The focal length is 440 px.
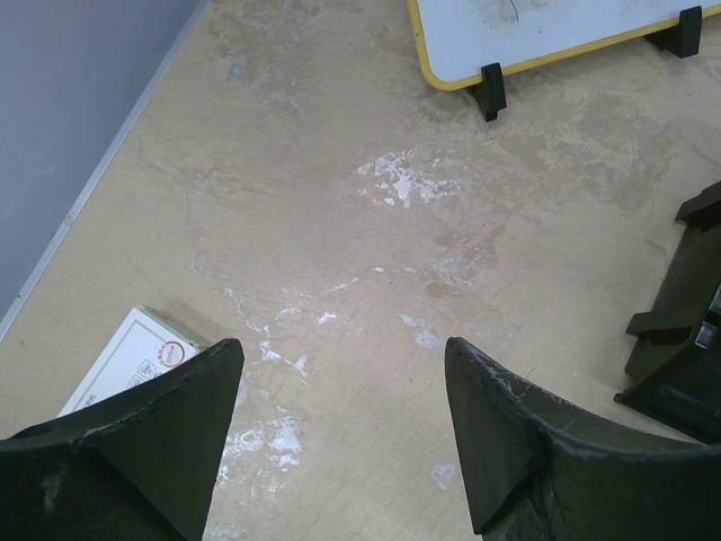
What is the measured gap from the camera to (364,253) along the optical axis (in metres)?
0.325

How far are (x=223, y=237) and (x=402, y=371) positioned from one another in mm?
168

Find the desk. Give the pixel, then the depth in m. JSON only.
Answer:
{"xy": [338, 224], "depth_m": 0.330}

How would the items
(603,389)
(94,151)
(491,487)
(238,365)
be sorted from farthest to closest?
(94,151)
(603,389)
(238,365)
(491,487)

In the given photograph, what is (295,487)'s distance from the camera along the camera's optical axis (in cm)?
30.0

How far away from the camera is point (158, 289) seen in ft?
1.085

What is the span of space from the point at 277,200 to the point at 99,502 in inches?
11.29

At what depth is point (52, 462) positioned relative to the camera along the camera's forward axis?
0.057 m

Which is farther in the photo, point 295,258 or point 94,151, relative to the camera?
point 94,151

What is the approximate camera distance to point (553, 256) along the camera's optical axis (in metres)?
0.315

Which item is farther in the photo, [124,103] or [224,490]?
[124,103]

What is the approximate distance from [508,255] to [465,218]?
1.62 inches

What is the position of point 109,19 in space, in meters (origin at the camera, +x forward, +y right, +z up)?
(0.337, -0.199, 0.198)

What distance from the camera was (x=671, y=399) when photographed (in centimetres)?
24.9

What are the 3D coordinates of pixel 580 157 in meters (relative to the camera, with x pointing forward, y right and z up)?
(0.327, 0.161, 0.088)

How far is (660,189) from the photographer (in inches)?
12.54

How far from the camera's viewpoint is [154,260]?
1.099 ft

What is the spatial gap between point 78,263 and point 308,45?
0.253 meters
